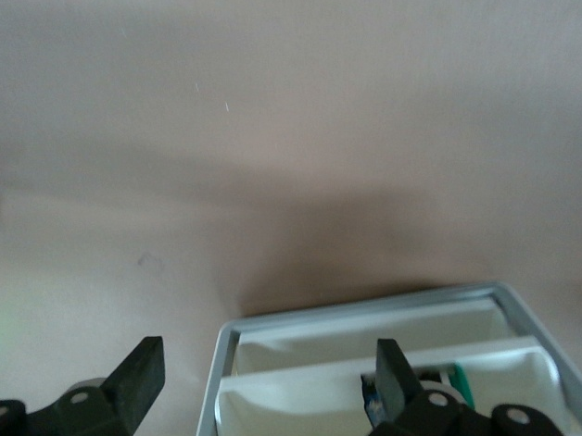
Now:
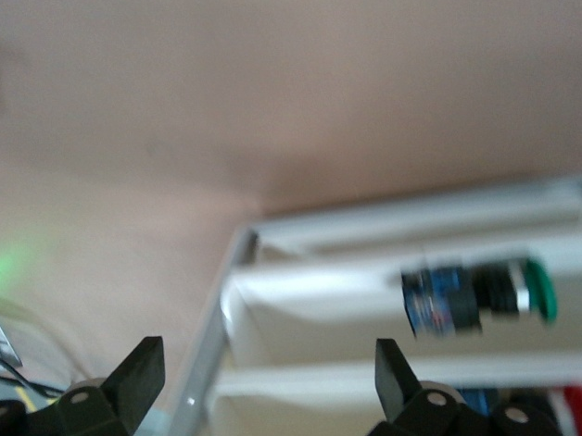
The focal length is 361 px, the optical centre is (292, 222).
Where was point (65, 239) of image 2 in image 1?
[46, 335]
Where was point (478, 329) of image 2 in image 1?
hidden
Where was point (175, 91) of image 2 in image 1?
[168, 219]
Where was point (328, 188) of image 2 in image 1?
[298, 291]
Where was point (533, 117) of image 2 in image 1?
[453, 242]
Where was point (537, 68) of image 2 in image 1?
[453, 211]
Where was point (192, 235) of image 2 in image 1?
[175, 329]
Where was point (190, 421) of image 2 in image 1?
out of view
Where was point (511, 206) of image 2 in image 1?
[442, 309]
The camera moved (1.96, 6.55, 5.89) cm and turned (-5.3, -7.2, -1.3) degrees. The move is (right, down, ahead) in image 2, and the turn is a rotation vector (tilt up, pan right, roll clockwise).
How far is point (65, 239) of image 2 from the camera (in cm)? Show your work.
Same point in image 1: (46, 335)
Lens distortion: small
Corrected for the turn = (46, 335) rotated by (5.3, 7.2, 1.3) degrees = (110, 288)
Disparity in y = 288 - 239 = 49 px
Pixels from centre = 288 - 222 = 66 px
Depth = (focal length × move down - pixels from centre × move ahead) / disparity = (361 × 6.55 - 66 × 5.89) / 49 = (2364.55 - 388.74) / 49 = 1975.81 / 49 = 40.3 cm
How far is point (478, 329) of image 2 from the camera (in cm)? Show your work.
Same point in image 1: hidden, so can't triangulate
Depth ≈ 21.1 cm
